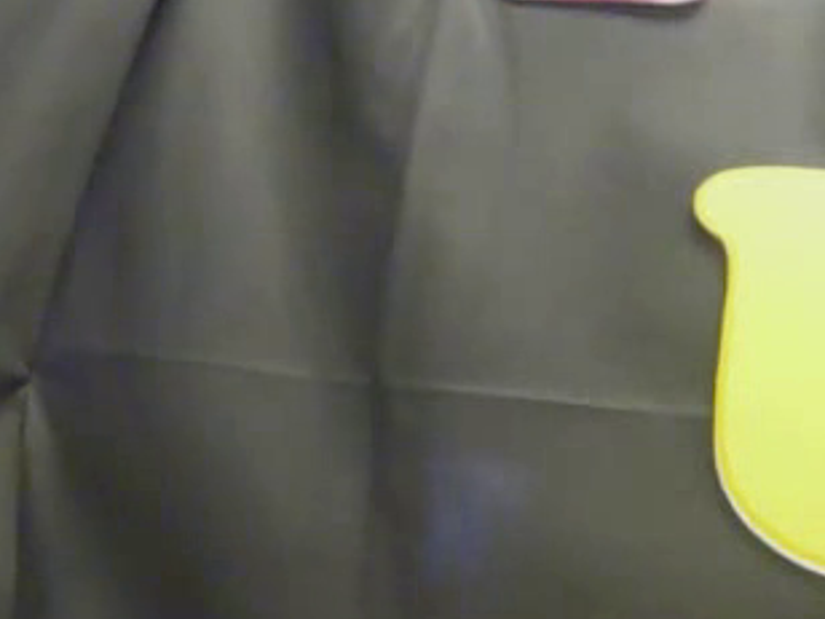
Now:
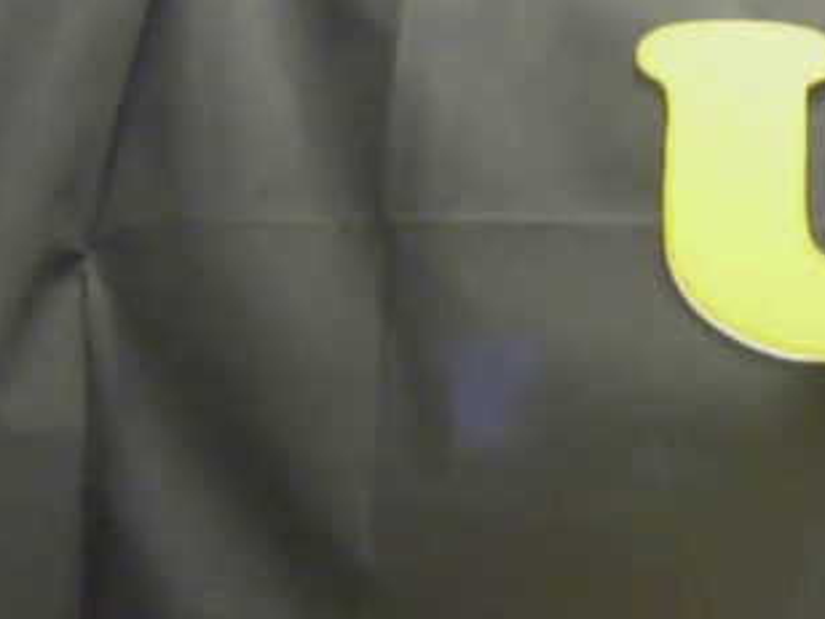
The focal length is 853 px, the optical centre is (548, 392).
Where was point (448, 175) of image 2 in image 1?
[459, 329]
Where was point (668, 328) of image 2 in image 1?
[706, 537]
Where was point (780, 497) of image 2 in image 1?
out of view
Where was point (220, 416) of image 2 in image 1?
[172, 587]
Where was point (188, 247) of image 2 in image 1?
[146, 385]
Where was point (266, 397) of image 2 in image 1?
[226, 573]
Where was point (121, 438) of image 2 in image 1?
[59, 595]
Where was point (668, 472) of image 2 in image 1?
out of view
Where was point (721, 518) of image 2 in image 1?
out of view
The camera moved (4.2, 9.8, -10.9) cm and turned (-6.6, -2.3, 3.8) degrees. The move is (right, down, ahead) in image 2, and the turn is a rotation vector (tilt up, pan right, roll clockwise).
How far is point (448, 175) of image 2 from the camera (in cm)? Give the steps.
In image 1: (459, 329)
Lens distortion: too large to triangulate
Estimated depth ~ 74.0 cm
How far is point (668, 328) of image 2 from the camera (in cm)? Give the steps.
In image 1: (706, 537)
Lens distortion: too large to triangulate
Estimated depth ~ 70.0 cm
